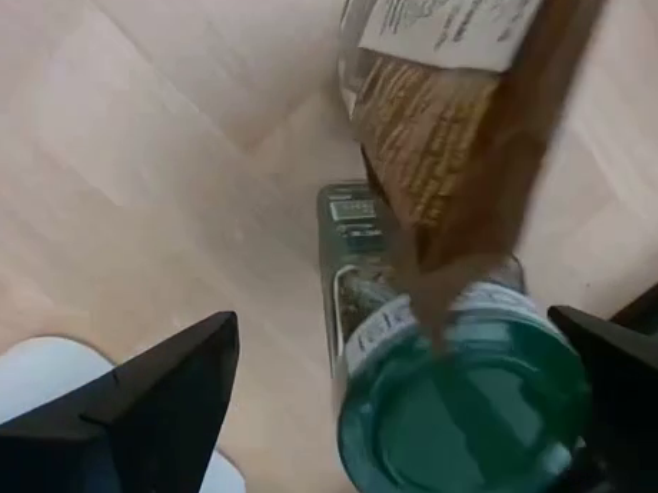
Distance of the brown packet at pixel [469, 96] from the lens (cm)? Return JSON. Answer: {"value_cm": 6.3}
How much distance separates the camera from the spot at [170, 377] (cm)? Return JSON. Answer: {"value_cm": 7.4}
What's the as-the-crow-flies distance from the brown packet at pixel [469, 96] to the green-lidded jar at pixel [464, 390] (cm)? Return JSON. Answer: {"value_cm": 4.4}
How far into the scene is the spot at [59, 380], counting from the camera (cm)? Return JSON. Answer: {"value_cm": 17.9}
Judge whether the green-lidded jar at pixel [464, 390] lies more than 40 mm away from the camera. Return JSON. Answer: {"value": true}
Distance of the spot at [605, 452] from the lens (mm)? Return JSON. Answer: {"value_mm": 81}
